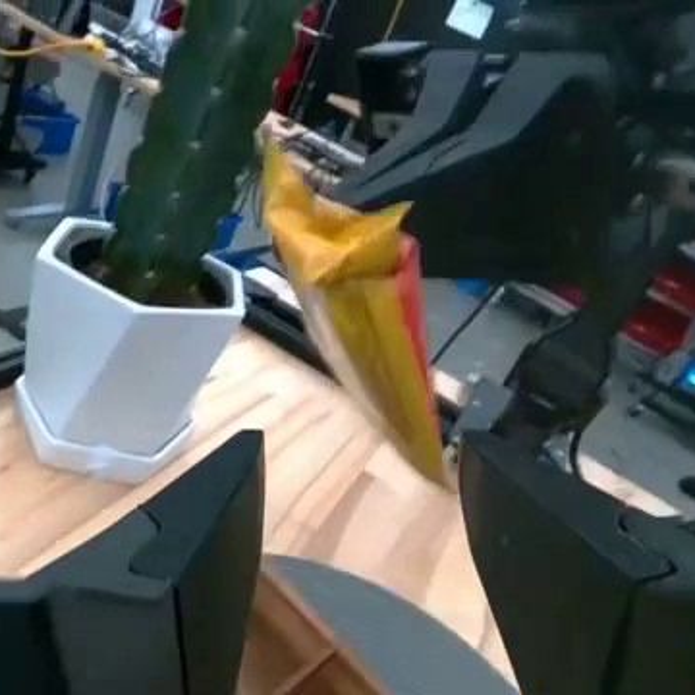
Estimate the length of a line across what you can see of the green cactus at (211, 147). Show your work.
Actual span ≈ 6.3 cm
Edges: (145, 122), (249, 161)
Span in the image = √((249 − 145)² + (161 − 122)²) = 111 px
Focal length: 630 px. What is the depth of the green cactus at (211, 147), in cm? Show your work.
Distance = focal length × actual span / span in the image = 630 × 6.3 / 111 = 35.8 cm
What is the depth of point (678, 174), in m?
0.15
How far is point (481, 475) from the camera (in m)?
0.09
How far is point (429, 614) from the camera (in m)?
0.44
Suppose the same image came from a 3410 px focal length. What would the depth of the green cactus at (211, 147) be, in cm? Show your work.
Distance = focal length × actual span / span in the image = 3410 × 6.3 / 111 = 193.5 cm
